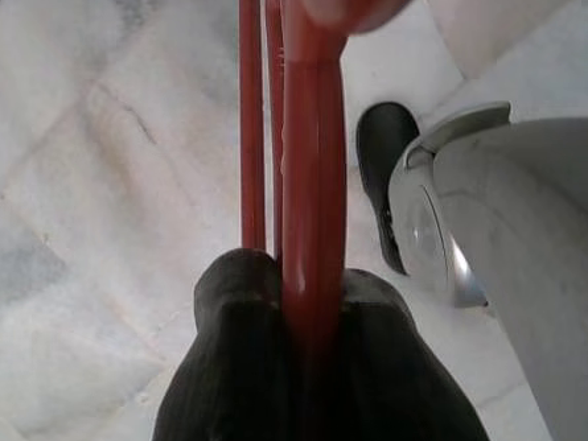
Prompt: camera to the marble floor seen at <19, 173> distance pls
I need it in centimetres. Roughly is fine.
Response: The marble floor seen at <19, 173> sits about 64 cm away.

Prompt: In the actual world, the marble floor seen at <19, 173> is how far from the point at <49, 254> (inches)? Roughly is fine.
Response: Around 4 in.

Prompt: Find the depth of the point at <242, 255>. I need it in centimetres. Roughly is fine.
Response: It's roughly 9 cm from the lens.

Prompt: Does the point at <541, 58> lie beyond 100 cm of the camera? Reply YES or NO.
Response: NO.

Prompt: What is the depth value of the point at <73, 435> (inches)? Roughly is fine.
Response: Around 28 in.

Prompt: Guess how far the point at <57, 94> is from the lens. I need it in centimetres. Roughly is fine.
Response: I'd say 62 cm.

